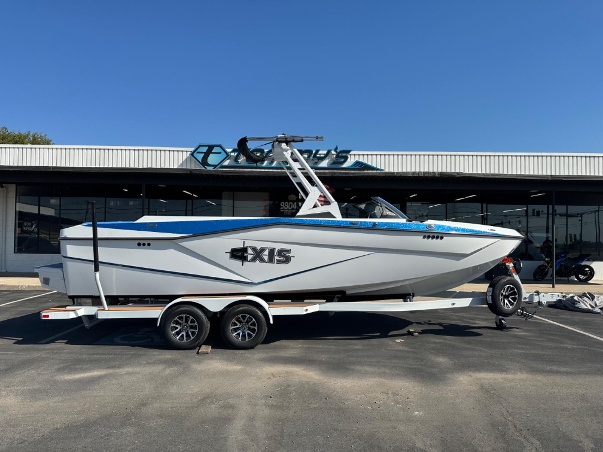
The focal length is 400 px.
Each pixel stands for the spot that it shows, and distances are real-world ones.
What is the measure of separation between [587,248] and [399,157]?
8.19 metres

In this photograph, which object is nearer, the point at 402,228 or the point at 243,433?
the point at 243,433

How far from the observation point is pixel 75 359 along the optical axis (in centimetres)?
538

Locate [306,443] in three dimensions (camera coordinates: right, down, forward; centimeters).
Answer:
(4, 175, 320)

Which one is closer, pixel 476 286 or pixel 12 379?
pixel 12 379

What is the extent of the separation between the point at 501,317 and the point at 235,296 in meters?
4.65

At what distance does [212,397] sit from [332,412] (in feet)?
4.16

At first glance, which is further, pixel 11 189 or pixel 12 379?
pixel 11 189

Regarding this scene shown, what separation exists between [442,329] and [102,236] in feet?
19.4

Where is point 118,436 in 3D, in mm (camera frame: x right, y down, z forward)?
(-1520, 1748, 3297)

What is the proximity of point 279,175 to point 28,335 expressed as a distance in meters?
7.71

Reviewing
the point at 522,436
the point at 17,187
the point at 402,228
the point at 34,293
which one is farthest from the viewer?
the point at 17,187

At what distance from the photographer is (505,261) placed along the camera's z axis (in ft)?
22.2

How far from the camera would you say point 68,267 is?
6.12 meters

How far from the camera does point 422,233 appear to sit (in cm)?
602

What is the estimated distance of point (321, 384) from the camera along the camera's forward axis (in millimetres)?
4445

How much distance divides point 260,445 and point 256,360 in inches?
86.0

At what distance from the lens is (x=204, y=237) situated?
5914 millimetres

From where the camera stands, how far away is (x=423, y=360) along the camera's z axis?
532 centimetres

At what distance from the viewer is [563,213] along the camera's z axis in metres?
15.5

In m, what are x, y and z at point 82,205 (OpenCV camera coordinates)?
(-8.30, -0.76, 15.08)

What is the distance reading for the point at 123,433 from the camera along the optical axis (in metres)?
3.35

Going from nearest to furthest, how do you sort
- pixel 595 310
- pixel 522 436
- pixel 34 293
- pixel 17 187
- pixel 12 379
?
pixel 522 436 < pixel 12 379 < pixel 595 310 < pixel 34 293 < pixel 17 187
